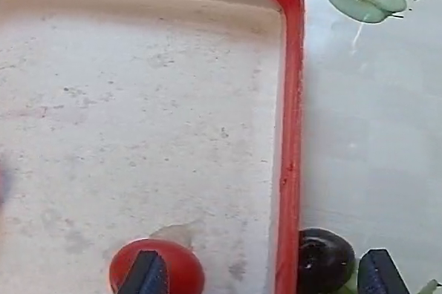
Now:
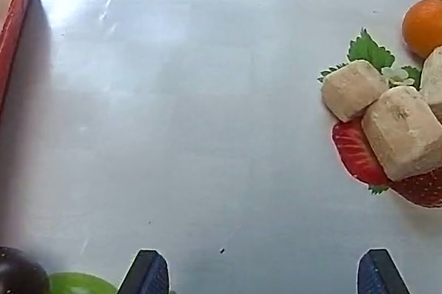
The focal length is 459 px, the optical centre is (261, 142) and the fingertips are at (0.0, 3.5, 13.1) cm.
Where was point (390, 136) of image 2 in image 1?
out of view
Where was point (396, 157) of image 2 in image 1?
out of view
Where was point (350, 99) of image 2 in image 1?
out of view
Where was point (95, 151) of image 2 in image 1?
[366, 166]
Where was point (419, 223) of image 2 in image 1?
out of view
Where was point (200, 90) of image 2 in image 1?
[438, 133]
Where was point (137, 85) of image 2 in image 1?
[391, 119]
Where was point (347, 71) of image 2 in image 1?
out of view
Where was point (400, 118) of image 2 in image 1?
out of view
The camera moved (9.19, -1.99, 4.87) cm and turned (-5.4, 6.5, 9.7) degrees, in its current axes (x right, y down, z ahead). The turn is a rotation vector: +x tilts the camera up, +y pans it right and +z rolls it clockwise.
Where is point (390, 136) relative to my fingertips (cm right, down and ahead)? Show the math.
Same point in image 1: out of view, so can't triangulate
Estimated depth ≈ 16.6 cm
Right of the camera = (x − centre x) × depth / focal length = (390 − 261) × 16.6 / 459 = 4.7 cm
Down from the camera = (y − centre y) × depth / focal length = (136 − 142) × 16.6 / 459 = -0.2 cm
From the fingertips = (right, down, depth) − fingertips = (4.7, -0.2, 16.6) − (0.0, 3.5, 13.1) = (4.7, -3.7, 3.5) cm
Between the fingers? no
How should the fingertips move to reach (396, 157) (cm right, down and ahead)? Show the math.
Same point in image 1: out of view, so can't triangulate
Estimated depth ≈ 16.4 cm
Right of the camera ≈ 5.0 cm
Down from the camera ≈ 0.5 cm
From the fingertips = (right, down, depth) − fingertips = (5.0, 0.5, 16.4) − (0.0, 3.5, 13.1) = (5.0, -3.0, 3.3) cm
Between the fingers? no
